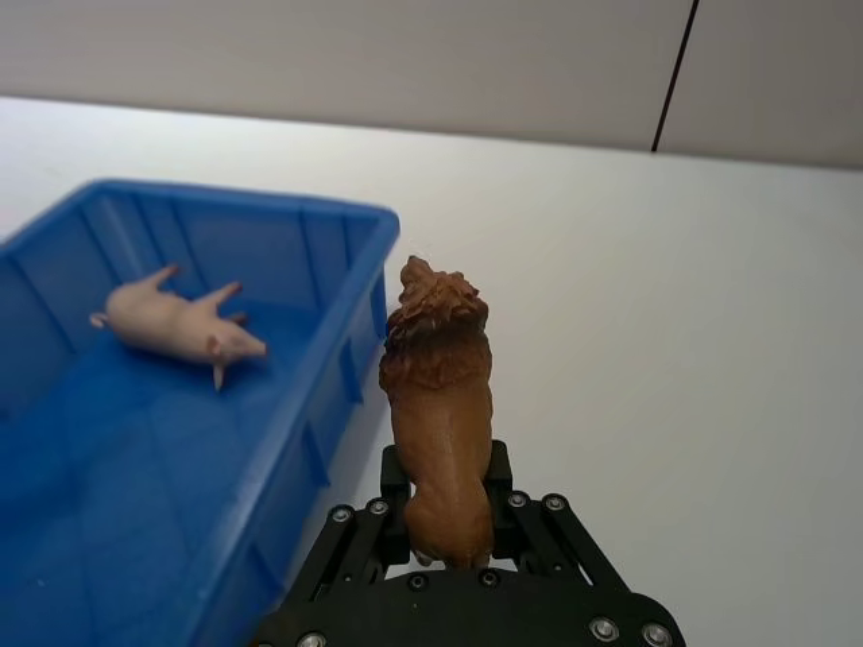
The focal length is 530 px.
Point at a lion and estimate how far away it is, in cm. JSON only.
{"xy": [434, 364], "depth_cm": 15.4}
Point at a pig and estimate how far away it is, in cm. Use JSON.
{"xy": [169, 321], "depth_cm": 26.9}
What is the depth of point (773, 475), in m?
0.238
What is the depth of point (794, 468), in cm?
24.0
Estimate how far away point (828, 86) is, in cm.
40.8
